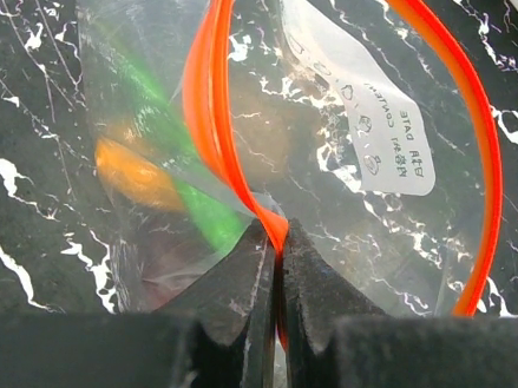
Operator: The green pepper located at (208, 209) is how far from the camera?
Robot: Looks like 34.1 cm.
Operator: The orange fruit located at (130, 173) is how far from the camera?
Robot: Looks like 35.8 cm.
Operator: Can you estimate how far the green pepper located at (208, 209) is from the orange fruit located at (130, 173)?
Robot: I get 6.4 cm.
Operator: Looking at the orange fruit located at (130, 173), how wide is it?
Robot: The orange fruit located at (130, 173): about 2.9 cm.
